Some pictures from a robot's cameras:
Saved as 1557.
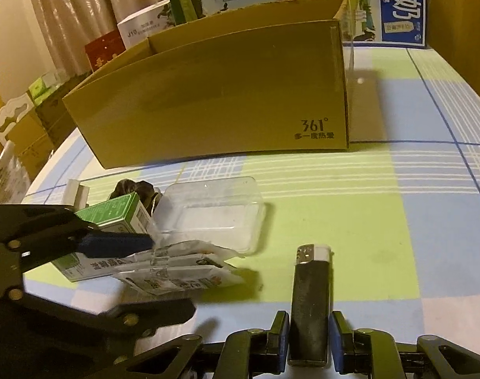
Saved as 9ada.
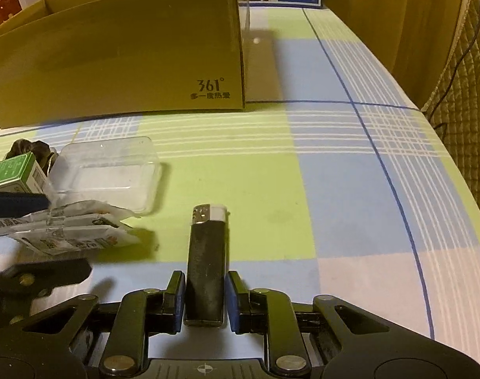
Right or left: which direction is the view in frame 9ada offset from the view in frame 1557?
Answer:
right
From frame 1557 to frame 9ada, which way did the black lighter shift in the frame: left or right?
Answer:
left
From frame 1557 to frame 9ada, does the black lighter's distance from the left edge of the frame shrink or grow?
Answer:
shrink
